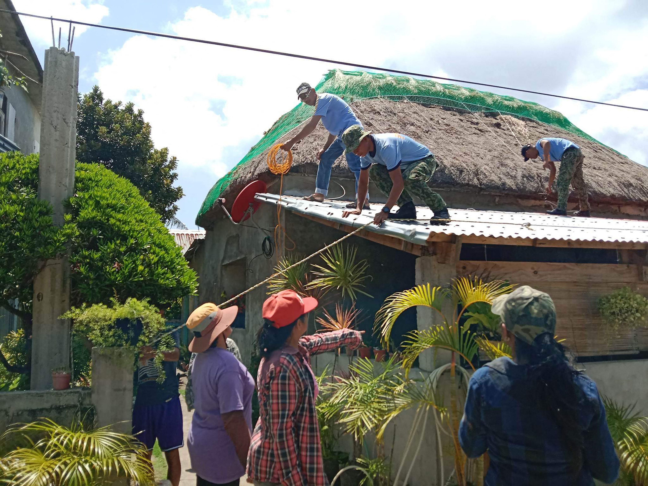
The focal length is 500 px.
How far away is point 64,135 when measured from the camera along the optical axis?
17.6 feet

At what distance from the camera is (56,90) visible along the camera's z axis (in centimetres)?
543

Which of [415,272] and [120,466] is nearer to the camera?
[120,466]

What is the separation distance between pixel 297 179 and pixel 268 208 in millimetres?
639

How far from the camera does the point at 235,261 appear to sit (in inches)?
368

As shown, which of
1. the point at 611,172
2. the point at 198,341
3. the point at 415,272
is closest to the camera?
the point at 198,341

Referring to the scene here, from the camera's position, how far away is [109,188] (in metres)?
5.46

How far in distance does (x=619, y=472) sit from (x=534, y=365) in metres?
2.53

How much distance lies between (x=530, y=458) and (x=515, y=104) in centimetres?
1044

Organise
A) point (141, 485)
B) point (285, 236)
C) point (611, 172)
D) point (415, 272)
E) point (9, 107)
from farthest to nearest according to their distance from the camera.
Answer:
1. point (9, 107)
2. point (611, 172)
3. point (285, 236)
4. point (415, 272)
5. point (141, 485)

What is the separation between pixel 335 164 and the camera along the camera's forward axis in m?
7.10

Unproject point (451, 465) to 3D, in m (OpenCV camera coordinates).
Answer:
(0.99, 1.73, 3.89)

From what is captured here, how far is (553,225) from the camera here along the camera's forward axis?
16.7 feet

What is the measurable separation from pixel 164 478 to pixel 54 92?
13.9 feet

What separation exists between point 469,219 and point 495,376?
350 centimetres

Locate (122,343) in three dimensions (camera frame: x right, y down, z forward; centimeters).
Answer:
(-164, 82, 407)

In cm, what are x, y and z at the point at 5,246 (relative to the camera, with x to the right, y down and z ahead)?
(-289, 3, 455)

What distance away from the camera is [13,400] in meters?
4.03

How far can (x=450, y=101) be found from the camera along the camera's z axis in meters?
10.2

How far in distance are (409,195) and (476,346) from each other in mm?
1851

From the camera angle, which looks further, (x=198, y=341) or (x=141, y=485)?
(x=141, y=485)

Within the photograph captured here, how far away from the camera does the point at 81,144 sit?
1427 cm

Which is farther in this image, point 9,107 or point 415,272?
point 9,107
